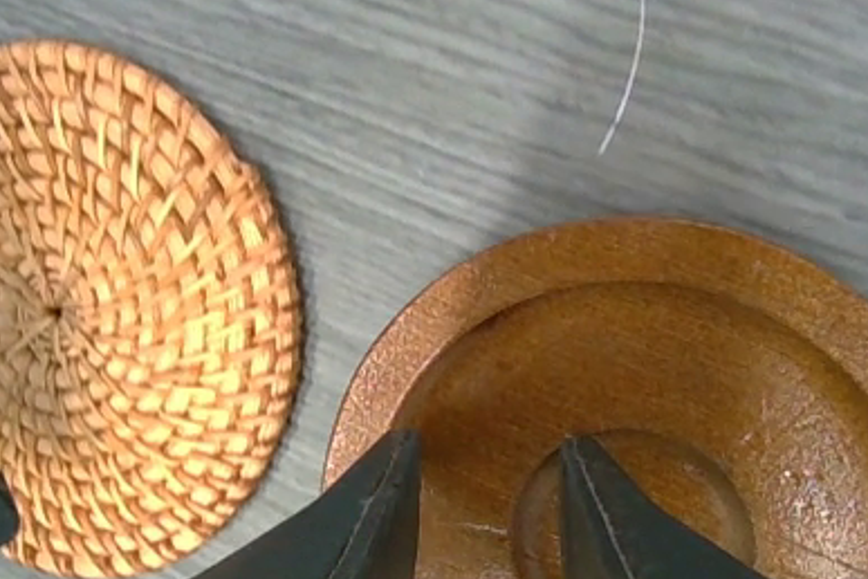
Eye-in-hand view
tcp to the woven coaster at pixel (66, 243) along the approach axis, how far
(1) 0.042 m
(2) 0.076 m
(1) 0.042 m
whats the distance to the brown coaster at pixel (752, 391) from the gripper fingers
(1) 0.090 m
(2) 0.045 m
(2) 0.045 m
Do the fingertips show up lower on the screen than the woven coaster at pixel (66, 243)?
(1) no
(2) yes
(2) yes
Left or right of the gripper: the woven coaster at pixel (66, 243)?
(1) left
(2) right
(1) left
